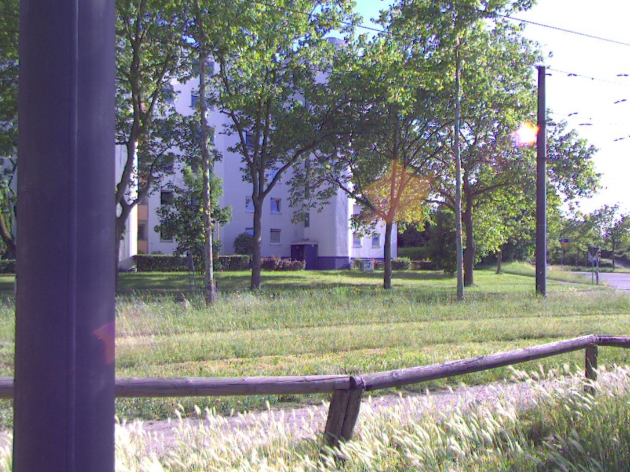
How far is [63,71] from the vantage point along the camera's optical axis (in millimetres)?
1805

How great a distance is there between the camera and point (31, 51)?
177 cm

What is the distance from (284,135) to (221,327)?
20026 millimetres

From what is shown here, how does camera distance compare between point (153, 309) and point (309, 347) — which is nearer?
point (309, 347)

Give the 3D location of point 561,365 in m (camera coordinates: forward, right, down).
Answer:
(7.56, 3.21, 1.63)

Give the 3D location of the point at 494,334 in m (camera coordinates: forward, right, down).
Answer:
(10.54, 3.27, 1.74)

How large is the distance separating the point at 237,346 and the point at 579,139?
29419 millimetres

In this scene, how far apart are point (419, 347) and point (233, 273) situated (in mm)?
27585

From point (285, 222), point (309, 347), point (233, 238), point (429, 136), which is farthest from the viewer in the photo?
point (285, 222)

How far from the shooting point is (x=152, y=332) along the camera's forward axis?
9.98m

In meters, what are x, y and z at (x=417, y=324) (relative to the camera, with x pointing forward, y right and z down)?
(11.61, 2.06, 1.73)

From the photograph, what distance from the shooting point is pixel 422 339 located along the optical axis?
30.3ft

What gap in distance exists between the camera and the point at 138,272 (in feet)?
107

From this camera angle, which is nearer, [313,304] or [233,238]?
[313,304]

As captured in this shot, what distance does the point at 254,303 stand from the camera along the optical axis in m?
15.3

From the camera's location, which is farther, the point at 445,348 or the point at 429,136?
the point at 429,136

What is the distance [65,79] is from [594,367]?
7651mm

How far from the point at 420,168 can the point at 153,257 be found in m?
19.6

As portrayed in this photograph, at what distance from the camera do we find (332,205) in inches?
2042

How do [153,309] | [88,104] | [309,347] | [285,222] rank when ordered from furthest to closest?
[285,222], [153,309], [309,347], [88,104]

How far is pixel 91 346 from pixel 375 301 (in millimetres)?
8140

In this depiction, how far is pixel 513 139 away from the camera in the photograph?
30710 mm

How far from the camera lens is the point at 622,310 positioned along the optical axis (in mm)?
16108
